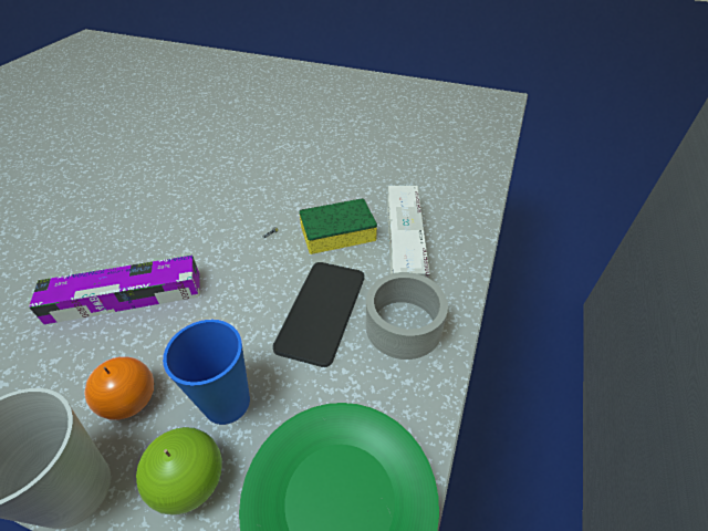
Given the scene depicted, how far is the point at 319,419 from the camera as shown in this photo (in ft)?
1.441

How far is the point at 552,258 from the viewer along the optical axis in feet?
4.883

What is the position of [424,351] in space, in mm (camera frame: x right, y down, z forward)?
(80, 98, 497)

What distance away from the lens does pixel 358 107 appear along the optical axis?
3.055 feet

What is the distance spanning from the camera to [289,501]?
1.297ft

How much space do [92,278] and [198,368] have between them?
215mm

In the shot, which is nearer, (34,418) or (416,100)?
(34,418)

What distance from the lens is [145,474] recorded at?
360 mm

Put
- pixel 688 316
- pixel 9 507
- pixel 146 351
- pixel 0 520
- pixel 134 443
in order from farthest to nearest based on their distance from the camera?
pixel 0 520
pixel 688 316
pixel 146 351
pixel 134 443
pixel 9 507

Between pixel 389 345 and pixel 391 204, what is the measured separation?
0.237m

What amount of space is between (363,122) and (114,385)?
0.670 metres

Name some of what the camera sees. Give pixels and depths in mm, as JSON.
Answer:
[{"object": "box", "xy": [115, 289], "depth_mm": 530}, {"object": "phone", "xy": [320, 314], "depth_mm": 537}, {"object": "sponge", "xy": [337, 226], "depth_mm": 614}]

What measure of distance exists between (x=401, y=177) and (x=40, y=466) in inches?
24.12

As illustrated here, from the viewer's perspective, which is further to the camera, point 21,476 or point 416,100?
point 416,100

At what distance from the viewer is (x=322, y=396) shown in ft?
1.544

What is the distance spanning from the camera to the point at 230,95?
97.4cm

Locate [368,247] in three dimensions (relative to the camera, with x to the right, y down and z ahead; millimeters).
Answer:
(22, -27, 632)

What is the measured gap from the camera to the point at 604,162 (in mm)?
1896
